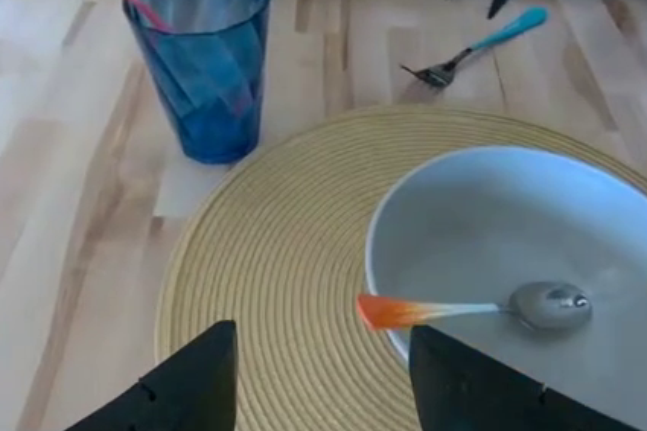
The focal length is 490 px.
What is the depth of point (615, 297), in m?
0.288
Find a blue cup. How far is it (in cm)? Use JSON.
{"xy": [204, 61], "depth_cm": 29.2}
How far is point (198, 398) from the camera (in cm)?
7.1
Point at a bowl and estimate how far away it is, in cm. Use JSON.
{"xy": [504, 217], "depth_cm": 30.8}
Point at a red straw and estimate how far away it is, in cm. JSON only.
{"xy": [152, 15], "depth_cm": 30.5}
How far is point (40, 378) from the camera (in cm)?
28.2
